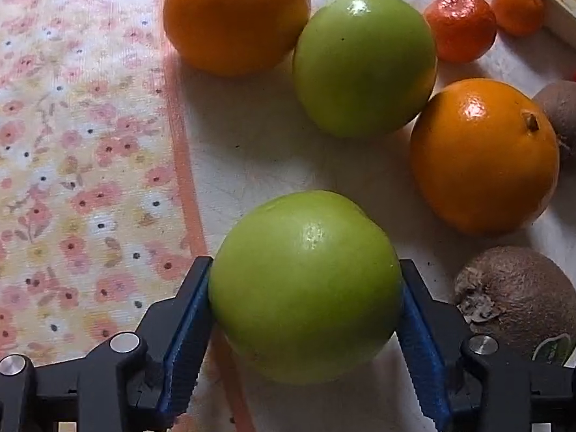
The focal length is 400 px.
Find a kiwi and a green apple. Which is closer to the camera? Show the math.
Kiwi: pixel (515, 297), depth ≈ 10.5 cm
Green apple: pixel (305, 277), depth ≈ 8.5 cm
Comparison: 8.5 < 10.5
Closer: green apple
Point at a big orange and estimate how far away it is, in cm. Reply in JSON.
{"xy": [482, 150], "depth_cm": 12.0}
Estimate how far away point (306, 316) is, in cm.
8.2
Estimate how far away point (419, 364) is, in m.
0.081
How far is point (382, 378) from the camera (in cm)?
12.3
